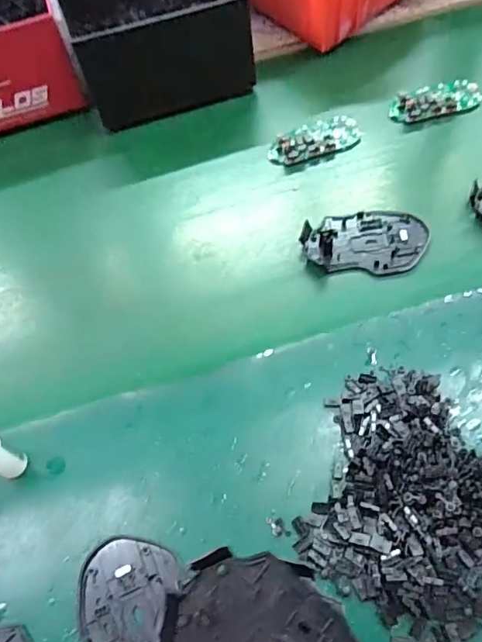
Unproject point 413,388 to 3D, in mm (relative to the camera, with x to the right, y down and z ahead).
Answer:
(134, 53, 359)

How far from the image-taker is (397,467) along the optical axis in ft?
1.045

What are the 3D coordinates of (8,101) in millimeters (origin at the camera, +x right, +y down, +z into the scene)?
(-249, -230, 591)

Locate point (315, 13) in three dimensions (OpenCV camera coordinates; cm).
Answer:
(8.6, -33.2, 59.6)

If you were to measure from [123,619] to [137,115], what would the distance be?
20.67 inches

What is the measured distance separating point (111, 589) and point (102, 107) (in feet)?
1.623

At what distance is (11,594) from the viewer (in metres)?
0.314

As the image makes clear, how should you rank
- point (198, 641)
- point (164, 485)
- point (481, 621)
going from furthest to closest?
1. point (164, 485)
2. point (481, 621)
3. point (198, 641)

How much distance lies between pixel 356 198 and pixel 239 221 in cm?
11.8

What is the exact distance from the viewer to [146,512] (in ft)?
1.107

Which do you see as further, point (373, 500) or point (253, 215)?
point (253, 215)

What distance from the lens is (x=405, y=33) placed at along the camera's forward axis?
68.5 cm

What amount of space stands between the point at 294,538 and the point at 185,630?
0.109 m

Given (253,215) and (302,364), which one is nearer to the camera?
(302,364)

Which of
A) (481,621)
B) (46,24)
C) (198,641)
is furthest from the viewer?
(46,24)

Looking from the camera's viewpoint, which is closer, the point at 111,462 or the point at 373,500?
the point at 373,500

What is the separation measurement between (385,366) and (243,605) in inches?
8.59

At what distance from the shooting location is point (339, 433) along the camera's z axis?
34.8 cm

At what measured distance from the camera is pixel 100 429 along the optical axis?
373mm

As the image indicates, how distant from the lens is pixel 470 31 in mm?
682

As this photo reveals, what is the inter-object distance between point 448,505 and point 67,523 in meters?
0.270

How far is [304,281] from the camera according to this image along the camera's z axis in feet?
1.473

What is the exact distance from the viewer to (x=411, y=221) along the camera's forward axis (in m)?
0.471
